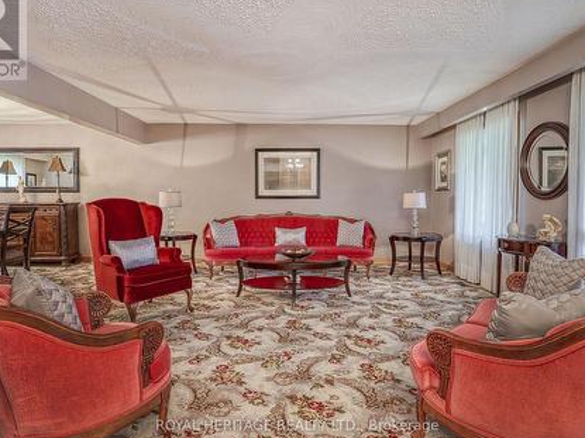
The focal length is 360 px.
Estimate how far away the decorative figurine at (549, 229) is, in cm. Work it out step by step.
Endpoints: (550, 214), (550, 241)
Actual size ≈ 27.3 cm
Size in the image = 241 - 214 = 27 px
Depth = focal length × actual size / size in the image = 360 × 27.3 / 27 = 364.0 cm
